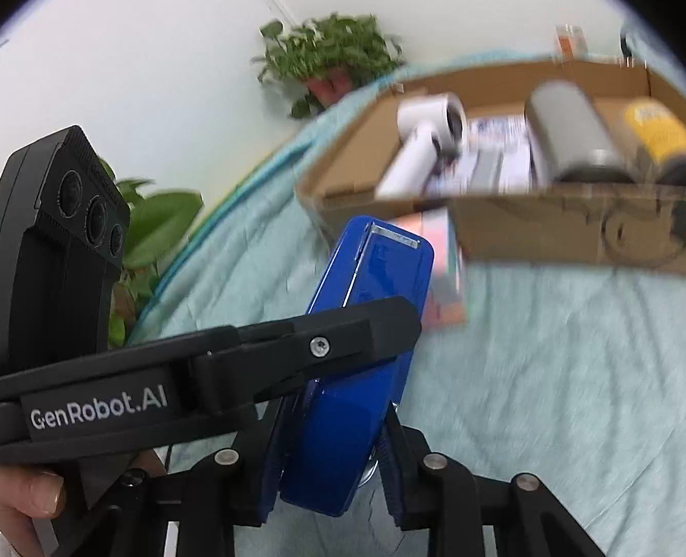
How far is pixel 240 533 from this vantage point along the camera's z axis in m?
0.15

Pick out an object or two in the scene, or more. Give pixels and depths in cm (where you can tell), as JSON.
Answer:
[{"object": "grey metal cylinder", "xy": [574, 136], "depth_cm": 14.7}, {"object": "yellow can", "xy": [661, 136]}, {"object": "potted plant", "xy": [328, 60], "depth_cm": 74.0}, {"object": "white hair dryer", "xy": [431, 136], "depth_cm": 25.6}]

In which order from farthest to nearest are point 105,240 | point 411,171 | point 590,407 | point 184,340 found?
1. point 411,171
2. point 590,407
3. point 105,240
4. point 184,340

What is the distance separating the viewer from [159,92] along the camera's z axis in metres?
0.60

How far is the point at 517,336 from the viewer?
17.2 cm

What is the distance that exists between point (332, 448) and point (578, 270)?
0.20 m

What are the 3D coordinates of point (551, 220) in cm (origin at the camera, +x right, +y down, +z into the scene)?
(12.7, -3.9, 16.0)

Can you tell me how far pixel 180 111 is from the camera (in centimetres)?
66.0

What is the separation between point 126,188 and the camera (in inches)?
15.18

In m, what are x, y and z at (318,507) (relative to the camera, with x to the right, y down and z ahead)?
(-0.008, 0.081, 0.090)

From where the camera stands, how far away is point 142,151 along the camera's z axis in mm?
605

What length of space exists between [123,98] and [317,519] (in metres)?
0.87

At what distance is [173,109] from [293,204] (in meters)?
0.53

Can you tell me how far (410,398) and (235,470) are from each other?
0.14 m

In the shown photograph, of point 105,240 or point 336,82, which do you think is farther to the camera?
point 336,82

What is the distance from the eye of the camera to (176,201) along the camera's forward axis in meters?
0.33

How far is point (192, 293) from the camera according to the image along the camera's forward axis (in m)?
0.39

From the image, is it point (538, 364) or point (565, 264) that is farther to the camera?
point (565, 264)
